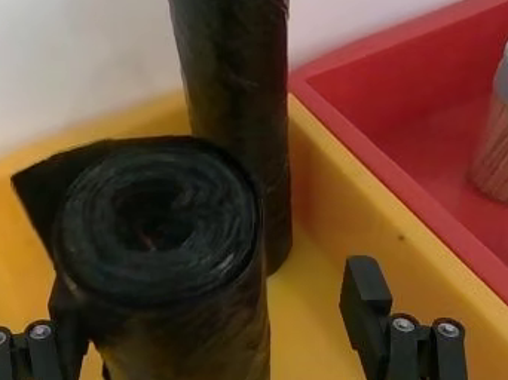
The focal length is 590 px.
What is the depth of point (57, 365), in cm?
14.5
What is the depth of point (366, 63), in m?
0.317
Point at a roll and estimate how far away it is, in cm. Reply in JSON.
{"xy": [149, 223], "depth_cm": 12.3}
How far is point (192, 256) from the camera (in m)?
0.113
